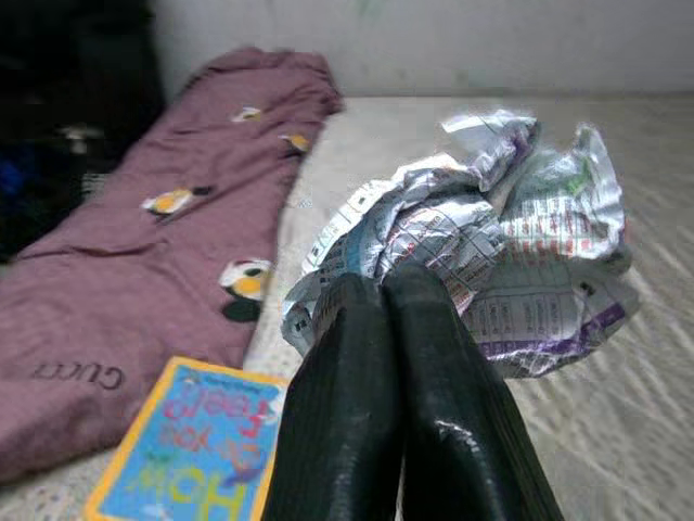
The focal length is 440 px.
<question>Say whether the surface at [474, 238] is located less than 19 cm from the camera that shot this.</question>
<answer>yep</answer>
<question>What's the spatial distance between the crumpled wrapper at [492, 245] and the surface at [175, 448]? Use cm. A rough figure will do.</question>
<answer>43 cm</answer>
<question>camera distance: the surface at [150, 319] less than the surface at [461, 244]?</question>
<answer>nope</answer>
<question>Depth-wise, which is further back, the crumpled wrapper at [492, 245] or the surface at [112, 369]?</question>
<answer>the surface at [112, 369]</answer>
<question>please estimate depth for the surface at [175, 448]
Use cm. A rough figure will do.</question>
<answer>44 cm</answer>
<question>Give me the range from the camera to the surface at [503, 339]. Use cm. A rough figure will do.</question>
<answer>13 cm</answer>
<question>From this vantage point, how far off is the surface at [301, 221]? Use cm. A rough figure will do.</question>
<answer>81 cm</answer>
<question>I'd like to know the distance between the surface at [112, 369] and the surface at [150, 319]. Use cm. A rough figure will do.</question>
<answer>11 cm</answer>
